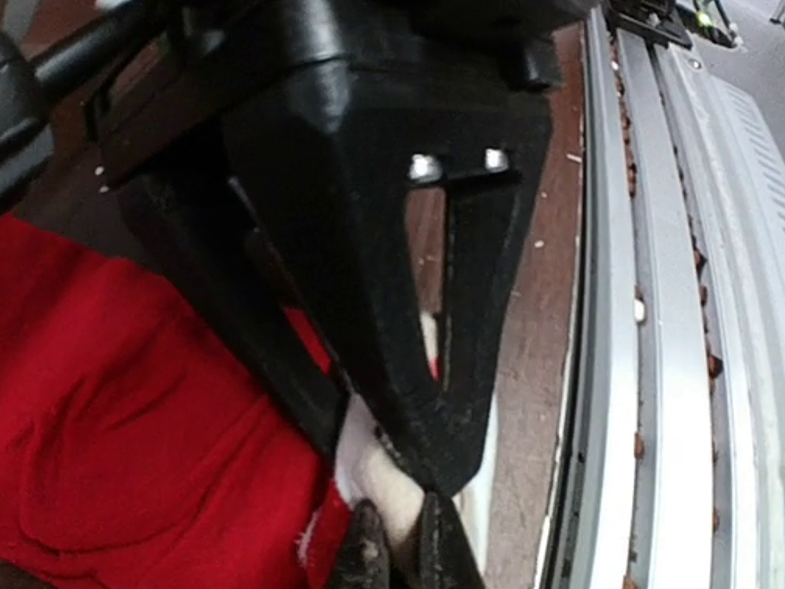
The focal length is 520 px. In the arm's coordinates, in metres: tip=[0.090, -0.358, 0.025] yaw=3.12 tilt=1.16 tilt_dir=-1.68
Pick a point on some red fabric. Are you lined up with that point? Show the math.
Red fabric: pixel (75, 424)
Going straight down, the gripper lands at: (386, 539)
Error right in the image: about -0.074 m
Error up in the image: about 0.013 m
Image right, in the arm's axes = (cos(yaw), sin(yaw)) = (cos(3.12), sin(3.12)) = (-1.000, 0.022)
Image up, in the arm's axes = (-sin(yaw), cos(yaw)) = (-0.022, -1.000)
Move = error right * image right + error up * image up = -0.074 * (-1.000, 0.022) + 0.013 * (-0.022, -1.000) = (0.074, -0.015) m
Goal = tip + move = (0.090, -0.358) + (0.074, -0.015) = (0.164, -0.373) m
Distance to move = sqrt(0.074^2 + (-0.015)^2) = 0.076 m
Lined up (within 0.02 m)? 0.076 >= 0.02, so no
